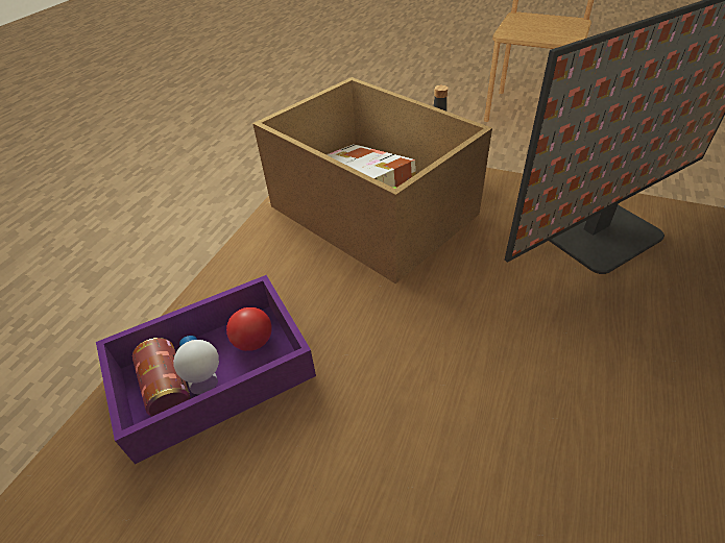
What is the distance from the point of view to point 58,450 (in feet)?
2.487

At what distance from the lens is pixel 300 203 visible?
3.514 ft

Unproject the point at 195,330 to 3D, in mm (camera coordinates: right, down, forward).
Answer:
(-304, 108, 890)

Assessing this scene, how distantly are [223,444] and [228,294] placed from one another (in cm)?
25.9

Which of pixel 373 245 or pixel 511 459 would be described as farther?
pixel 373 245

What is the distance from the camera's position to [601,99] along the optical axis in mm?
737

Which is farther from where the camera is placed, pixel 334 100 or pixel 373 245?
pixel 334 100

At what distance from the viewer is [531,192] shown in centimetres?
78.5

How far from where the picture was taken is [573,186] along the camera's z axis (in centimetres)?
84.7

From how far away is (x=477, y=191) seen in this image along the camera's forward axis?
1057mm

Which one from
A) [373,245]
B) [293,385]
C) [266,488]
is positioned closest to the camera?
[266,488]

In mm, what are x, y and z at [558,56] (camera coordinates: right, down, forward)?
(258, -283, 627)

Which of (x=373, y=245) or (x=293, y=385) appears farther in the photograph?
(x=373, y=245)

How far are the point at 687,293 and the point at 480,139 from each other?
501mm

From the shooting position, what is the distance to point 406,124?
1116 mm

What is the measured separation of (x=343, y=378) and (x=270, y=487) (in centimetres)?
20.4

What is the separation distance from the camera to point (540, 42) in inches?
91.32

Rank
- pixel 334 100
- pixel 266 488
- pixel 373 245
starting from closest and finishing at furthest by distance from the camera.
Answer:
pixel 266 488
pixel 373 245
pixel 334 100

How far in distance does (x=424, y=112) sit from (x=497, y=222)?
0.298 m

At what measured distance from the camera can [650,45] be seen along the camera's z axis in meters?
0.722

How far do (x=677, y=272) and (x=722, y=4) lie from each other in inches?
18.87

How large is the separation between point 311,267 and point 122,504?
52.6cm

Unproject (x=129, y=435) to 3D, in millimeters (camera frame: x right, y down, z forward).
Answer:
(-328, 231, 691)
